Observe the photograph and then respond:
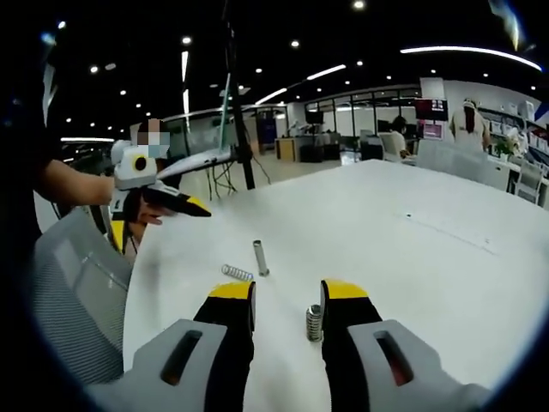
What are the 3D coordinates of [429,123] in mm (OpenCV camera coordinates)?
(2583, -1377, 2173)

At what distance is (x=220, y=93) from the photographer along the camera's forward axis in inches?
184.46

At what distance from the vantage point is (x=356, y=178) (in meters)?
0.662

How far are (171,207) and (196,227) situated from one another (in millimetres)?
177

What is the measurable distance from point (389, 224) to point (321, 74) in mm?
5039

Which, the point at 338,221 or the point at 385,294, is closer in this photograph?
the point at 385,294

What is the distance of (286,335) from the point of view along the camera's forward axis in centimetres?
15.8

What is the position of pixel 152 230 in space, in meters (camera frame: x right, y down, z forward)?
(-0.376, 0.083, 0.428)

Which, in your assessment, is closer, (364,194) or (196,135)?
(364,194)

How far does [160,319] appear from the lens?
16.7 centimetres

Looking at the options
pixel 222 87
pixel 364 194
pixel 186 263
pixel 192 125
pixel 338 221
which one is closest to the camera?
pixel 186 263

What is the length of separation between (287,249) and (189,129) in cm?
587.0

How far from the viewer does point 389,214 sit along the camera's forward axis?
14.67 inches

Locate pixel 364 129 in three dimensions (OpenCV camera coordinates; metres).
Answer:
(2.700, -2.357, 5.143)

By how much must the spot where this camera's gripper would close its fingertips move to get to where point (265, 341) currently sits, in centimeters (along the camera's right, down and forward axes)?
(-2.1, 8.7, 2.7)

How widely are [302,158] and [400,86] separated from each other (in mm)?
4012

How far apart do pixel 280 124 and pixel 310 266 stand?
5890mm

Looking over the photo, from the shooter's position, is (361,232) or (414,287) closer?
(414,287)

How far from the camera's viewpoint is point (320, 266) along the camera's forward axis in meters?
0.259

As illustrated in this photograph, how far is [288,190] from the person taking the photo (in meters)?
0.614

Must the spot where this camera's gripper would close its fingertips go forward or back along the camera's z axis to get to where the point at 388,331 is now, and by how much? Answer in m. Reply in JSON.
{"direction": "back", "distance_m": 0.079}

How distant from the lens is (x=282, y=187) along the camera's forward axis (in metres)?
0.655

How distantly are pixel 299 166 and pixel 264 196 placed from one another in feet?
14.001

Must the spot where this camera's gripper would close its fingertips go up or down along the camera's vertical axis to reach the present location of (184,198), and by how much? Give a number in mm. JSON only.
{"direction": "up", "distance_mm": 67}

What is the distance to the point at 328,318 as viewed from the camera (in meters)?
0.066

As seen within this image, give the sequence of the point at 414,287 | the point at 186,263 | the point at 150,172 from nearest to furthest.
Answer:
the point at 414,287, the point at 150,172, the point at 186,263

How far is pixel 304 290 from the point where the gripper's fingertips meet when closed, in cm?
11.1
